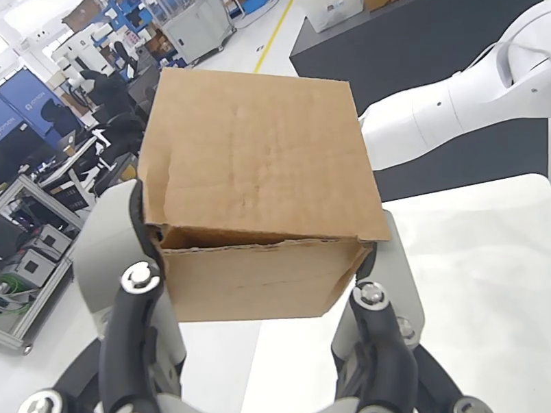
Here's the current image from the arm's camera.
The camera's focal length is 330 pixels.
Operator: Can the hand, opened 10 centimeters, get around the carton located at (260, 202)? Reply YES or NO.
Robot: YES
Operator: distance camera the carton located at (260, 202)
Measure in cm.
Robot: 10.6 centimeters
